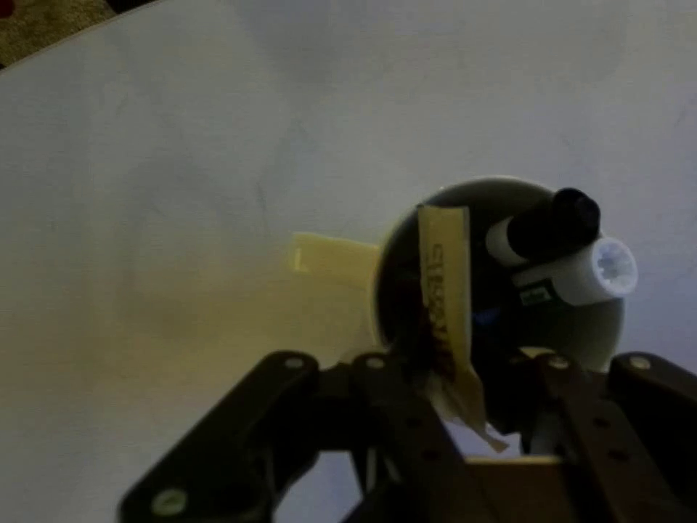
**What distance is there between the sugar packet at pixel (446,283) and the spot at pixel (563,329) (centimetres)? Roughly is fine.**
6 cm.

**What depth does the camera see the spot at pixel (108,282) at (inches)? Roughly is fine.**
11 in.

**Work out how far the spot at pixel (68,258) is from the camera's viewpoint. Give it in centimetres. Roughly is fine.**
28 cm.

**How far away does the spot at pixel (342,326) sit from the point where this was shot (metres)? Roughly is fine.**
0.27 m.

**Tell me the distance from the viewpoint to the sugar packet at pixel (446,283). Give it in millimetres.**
140 mm.

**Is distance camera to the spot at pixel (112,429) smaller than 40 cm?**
Yes.

